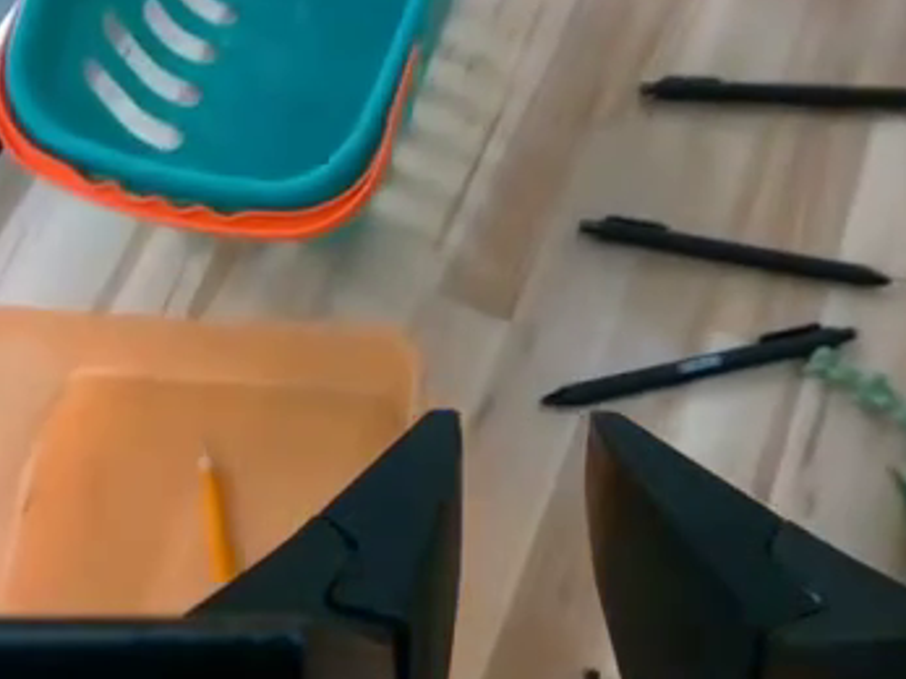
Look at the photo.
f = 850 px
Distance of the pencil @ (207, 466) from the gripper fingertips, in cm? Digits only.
28.9
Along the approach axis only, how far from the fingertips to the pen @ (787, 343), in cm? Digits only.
25.5
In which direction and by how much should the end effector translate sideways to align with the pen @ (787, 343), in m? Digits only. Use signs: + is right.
+0.136
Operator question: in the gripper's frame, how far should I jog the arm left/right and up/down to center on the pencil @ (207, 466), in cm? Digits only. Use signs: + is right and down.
-12.1, +13.5
